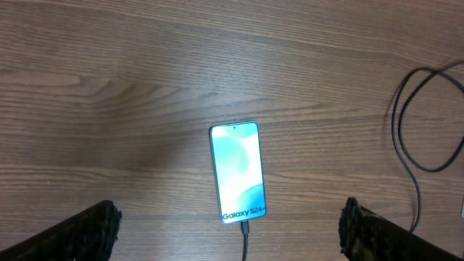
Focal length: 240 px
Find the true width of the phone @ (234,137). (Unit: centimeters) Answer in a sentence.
Side to side, the width of the phone @ (234,137) is about 7.4 cm.

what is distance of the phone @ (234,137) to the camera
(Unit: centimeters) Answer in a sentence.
In this image, the depth of the phone @ (234,137) is roughly 36.0 cm.

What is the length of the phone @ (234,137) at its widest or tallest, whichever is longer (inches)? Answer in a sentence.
The longest measurement of the phone @ (234,137) is around 6.2 in.

